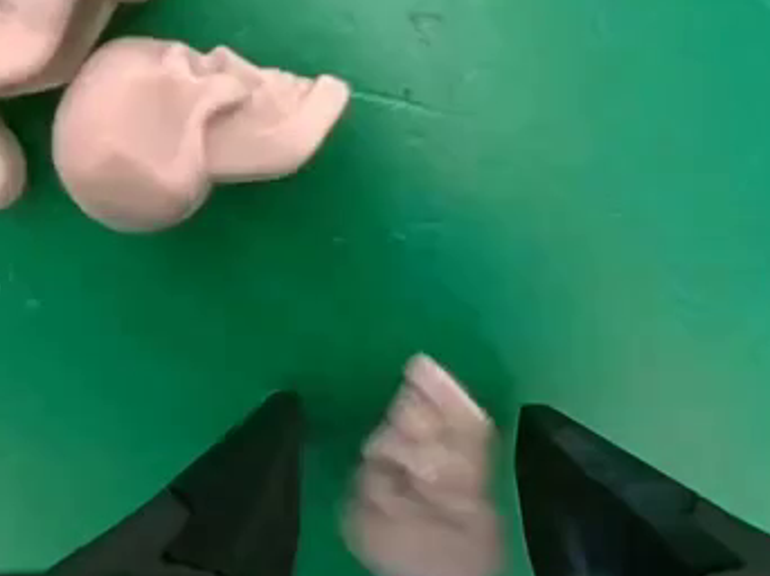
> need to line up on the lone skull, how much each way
left: 0.1 cm, up: 0.3 cm
